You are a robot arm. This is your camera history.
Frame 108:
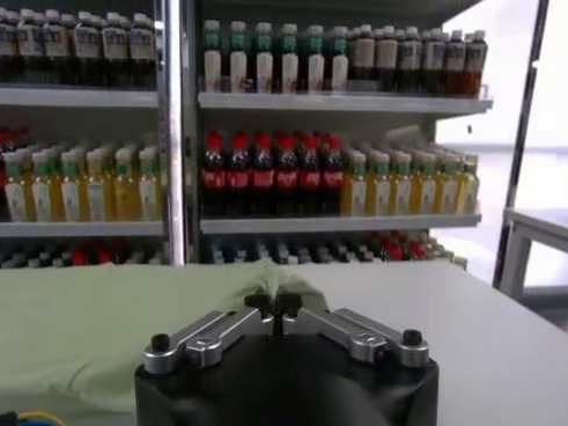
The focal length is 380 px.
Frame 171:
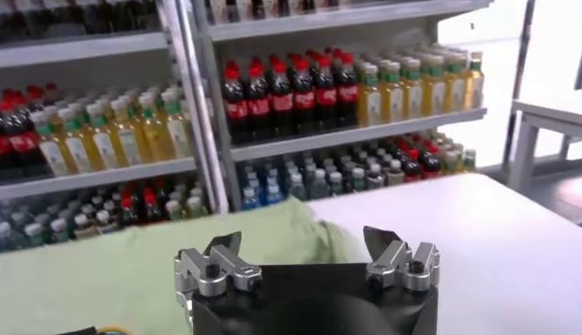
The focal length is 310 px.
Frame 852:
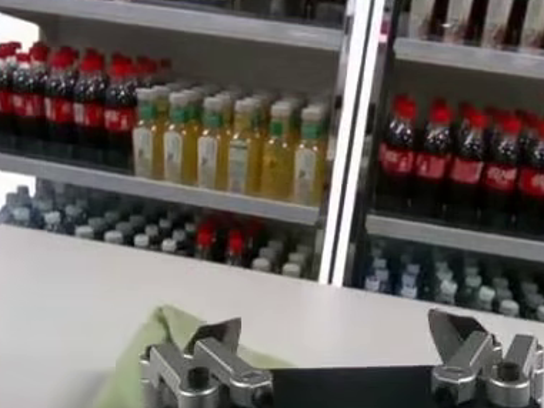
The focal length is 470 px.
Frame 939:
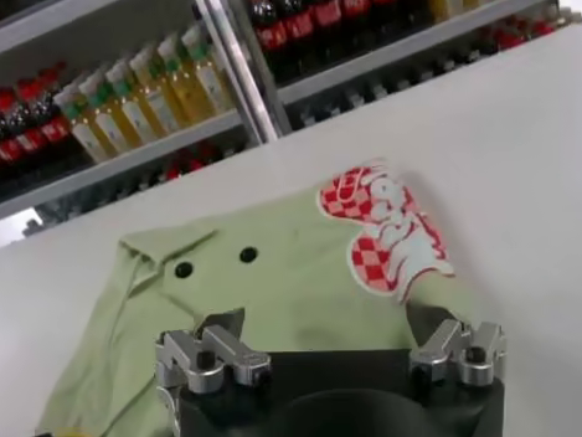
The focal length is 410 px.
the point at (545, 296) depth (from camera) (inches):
8.8
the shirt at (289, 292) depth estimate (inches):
10.9
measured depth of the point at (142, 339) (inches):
11.6
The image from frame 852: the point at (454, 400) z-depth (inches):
5.9
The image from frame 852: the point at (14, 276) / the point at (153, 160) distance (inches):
26.3
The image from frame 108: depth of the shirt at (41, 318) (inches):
16.7
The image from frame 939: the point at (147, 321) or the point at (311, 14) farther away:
point at (311, 14)
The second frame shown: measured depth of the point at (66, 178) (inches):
36.5
